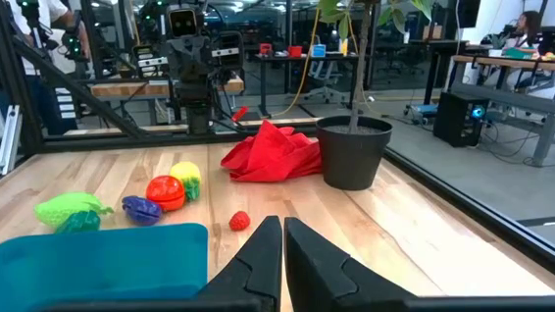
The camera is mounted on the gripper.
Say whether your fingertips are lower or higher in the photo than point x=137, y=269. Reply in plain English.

In the photo, the fingertips appear higher than point x=137, y=269.

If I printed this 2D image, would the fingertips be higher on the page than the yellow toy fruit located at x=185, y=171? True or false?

False.

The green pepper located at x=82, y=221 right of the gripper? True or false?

false

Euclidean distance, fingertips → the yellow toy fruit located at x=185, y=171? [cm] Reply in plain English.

Straight-line range from the fingertips to the yellow toy fruit located at x=185, y=171: 39.2 centimeters.

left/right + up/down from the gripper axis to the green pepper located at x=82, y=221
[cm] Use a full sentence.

To line the gripper up with the green pepper located at x=82, y=221 in its own frame, it should move 20.6 centimeters left and 11.6 centimeters down.

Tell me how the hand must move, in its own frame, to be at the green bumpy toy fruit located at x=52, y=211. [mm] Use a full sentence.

In the end effector's own frame, reaching the green bumpy toy fruit located at x=52, y=211 takes a move of 251 millimeters left, 114 millimeters down and 232 millimeters forward.

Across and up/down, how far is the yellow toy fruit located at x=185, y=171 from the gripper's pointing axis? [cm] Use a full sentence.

In the tool frame, pointing the fingers straight at the yellow toy fruit located at x=185, y=171 calls for a shift of 12.2 centimeters left and 11.0 centimeters down.

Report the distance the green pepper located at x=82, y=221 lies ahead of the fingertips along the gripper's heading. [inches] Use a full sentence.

For the fingertips to be even with the green pepper located at x=82, y=221, the arm must advance 8.4 inches.

